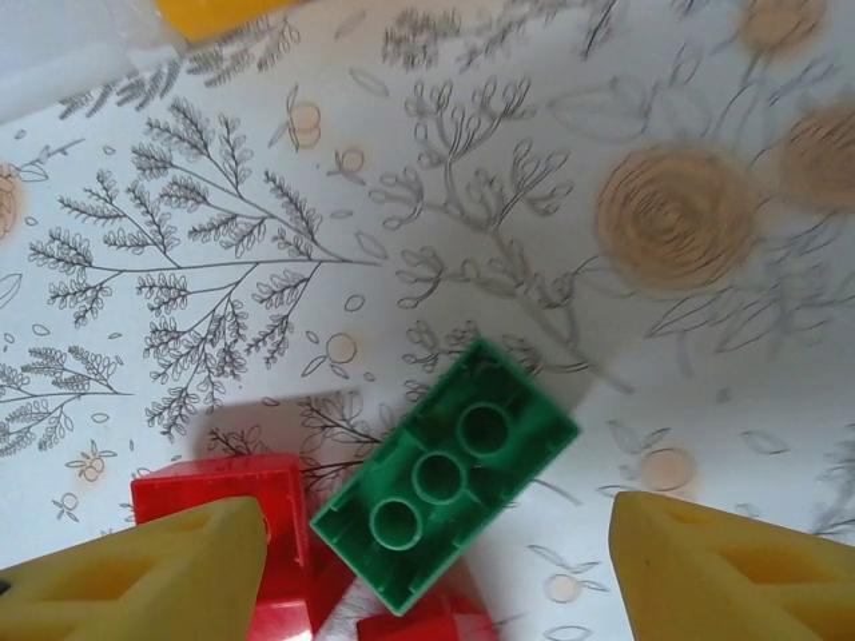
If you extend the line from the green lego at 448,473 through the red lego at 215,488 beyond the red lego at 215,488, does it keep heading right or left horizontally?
left
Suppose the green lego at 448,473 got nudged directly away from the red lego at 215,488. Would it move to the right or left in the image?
right
